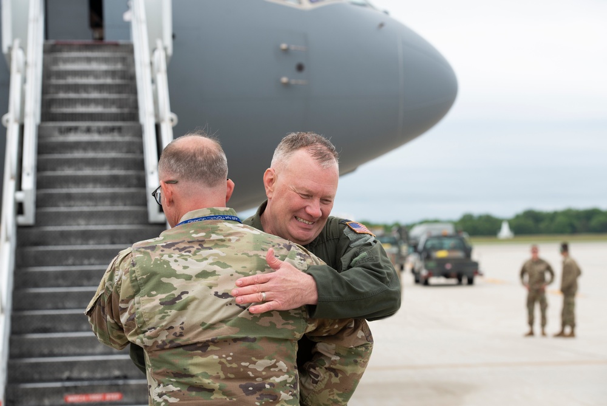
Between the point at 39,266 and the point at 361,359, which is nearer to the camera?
the point at 361,359

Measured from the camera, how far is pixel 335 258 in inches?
103

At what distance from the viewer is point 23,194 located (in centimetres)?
550

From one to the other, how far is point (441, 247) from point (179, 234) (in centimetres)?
2277

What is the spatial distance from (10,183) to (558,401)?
599cm

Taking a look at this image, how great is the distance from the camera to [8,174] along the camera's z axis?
18.2 ft

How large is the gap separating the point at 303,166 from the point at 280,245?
0.31 metres

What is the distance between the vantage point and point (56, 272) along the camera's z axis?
17.8 ft

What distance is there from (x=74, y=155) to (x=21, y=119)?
0.54 meters

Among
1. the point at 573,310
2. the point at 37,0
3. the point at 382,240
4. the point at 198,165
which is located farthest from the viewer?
the point at 382,240

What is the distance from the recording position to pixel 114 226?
5.75m

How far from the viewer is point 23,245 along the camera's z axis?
5.60m

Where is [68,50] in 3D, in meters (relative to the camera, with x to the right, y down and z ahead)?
(-2.39, -1.55, 7.49)

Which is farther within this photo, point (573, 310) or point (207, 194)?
point (573, 310)

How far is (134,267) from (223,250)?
265mm

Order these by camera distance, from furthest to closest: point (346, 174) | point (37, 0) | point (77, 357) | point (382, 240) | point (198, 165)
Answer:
point (382, 240), point (346, 174), point (37, 0), point (77, 357), point (198, 165)

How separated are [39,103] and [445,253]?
19.1 meters

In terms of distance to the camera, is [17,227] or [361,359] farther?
[17,227]

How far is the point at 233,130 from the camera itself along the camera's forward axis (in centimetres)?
766

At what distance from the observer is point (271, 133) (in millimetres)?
7820

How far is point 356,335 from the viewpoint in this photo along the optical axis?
7.73 feet

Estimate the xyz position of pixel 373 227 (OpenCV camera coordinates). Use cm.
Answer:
(425, 147, 4491)

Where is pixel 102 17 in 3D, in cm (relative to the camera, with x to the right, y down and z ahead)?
(-275, -253, 1002)
